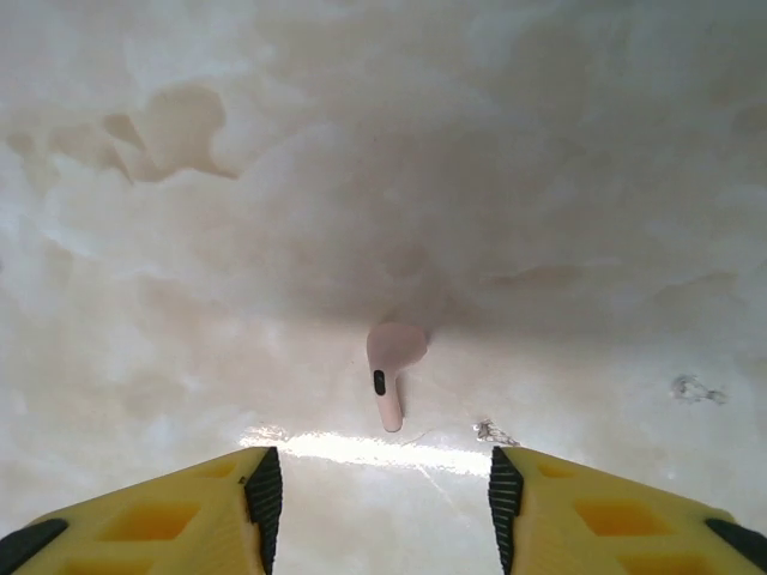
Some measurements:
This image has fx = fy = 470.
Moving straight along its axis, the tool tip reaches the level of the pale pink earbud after 1.6 inches.
